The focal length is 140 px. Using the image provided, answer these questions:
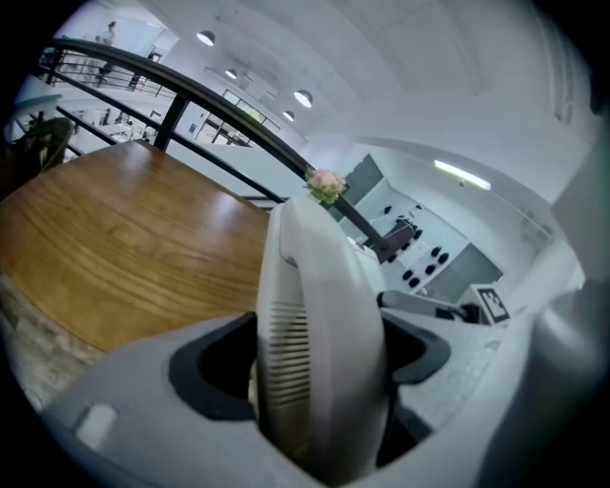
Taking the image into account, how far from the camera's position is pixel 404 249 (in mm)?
3053

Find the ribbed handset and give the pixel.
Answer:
(320, 325)

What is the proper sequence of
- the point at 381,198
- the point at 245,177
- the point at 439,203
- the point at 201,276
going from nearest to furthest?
1. the point at 201,276
2. the point at 245,177
3. the point at 439,203
4. the point at 381,198

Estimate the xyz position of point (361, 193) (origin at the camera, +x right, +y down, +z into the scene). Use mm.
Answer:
(1494, -1453, 3888)

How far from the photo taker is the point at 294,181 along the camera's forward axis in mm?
2321

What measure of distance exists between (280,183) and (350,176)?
2159 millimetres

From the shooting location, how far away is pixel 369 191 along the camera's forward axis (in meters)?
3.906

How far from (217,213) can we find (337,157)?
3.738 metres

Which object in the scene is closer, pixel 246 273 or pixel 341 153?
pixel 246 273

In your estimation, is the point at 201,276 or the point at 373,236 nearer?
the point at 201,276

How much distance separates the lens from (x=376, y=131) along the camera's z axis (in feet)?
6.706

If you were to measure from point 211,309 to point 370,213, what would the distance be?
4.636 meters

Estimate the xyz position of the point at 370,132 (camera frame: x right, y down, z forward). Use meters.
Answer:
(1.126, -2.064, 2.179)

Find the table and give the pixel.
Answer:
(124,249)

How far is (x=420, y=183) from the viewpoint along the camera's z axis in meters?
2.997

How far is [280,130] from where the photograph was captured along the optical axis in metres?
4.906

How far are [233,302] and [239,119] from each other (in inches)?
26.50

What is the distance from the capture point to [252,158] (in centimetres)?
178.2

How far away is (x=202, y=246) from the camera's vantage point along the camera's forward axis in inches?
11.67
